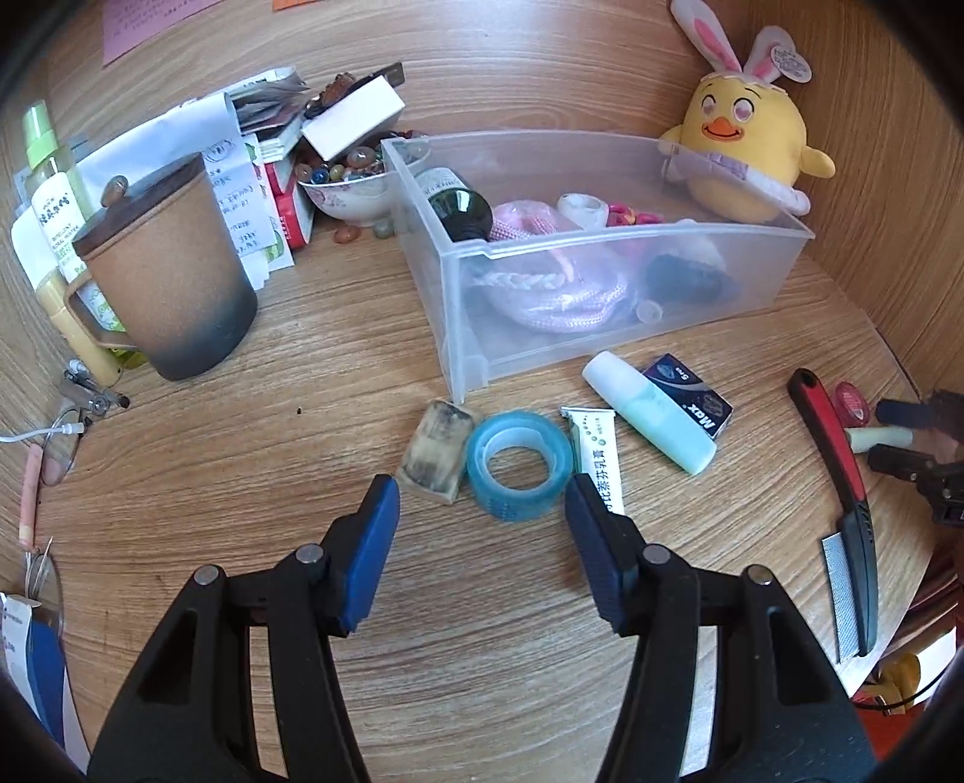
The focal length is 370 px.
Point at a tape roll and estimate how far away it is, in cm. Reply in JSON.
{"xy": [520, 427], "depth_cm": 14.2}
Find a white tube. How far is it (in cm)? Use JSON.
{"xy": [590, 425], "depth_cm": 14.8}
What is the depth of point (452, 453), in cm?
13.9
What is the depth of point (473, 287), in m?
0.12
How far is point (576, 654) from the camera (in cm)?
10.1
